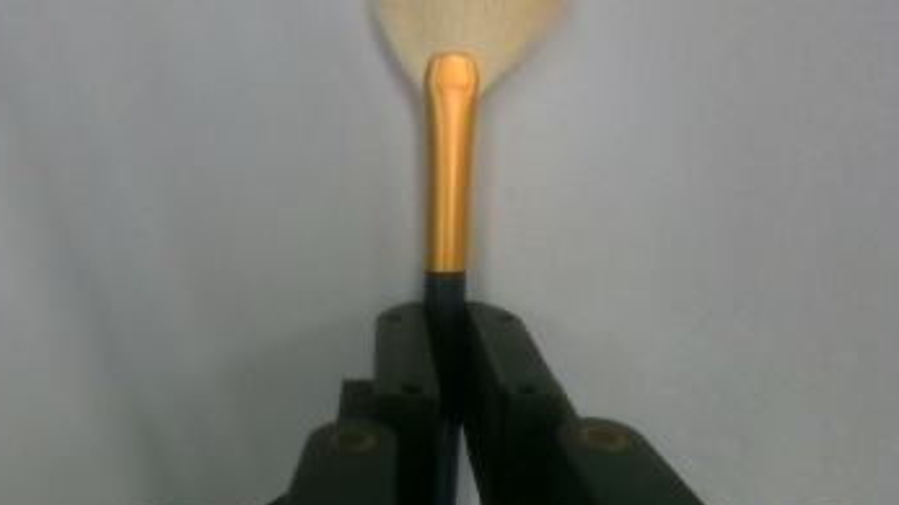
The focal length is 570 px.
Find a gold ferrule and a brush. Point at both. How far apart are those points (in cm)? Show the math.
Gold ferrule: pixel (449, 71), depth ≈ 8.4 cm
Brush: pixel (462, 40), depth ≈ 8.5 cm
Difference in the image plane ≈ 0.5 cm
Depth difference = 8.5 - 8.4 = 0.1 cm
Total distance = √(difference in the image plane² + depth difference²) = √(0.5² + 0.1²) = 0.5 cm
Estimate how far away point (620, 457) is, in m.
0.065
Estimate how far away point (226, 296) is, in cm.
11.2
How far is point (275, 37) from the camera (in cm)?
10.0
